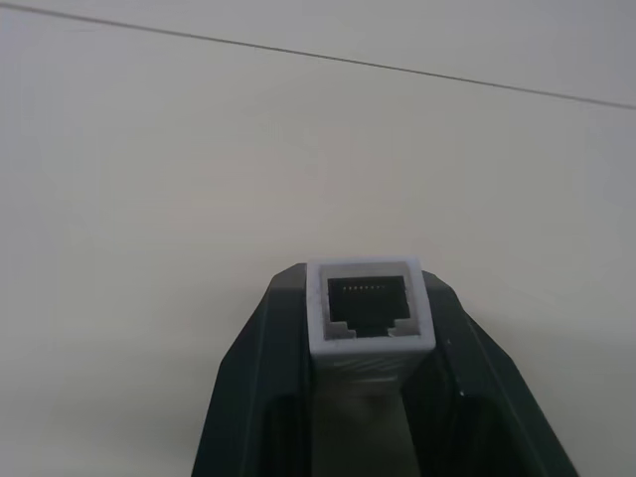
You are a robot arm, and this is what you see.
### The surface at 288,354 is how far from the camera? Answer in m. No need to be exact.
0.06 meters

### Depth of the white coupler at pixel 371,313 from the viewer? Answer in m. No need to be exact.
0.07 meters

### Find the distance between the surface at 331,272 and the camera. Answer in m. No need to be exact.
0.07 meters

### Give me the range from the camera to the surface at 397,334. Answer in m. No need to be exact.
0.07 meters

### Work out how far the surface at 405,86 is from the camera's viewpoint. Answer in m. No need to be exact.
0.16 meters

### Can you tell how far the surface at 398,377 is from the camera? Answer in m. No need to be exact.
0.08 meters

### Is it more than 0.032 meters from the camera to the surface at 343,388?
Yep

